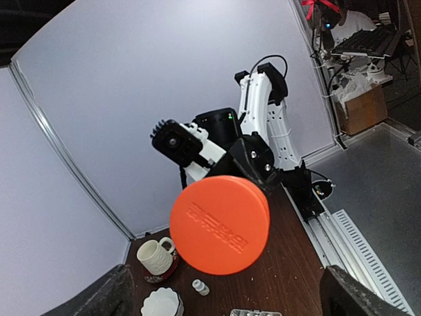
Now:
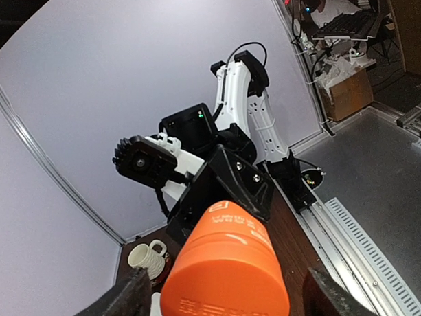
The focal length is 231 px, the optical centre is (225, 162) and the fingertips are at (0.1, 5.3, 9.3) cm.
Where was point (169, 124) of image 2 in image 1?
[202, 120]
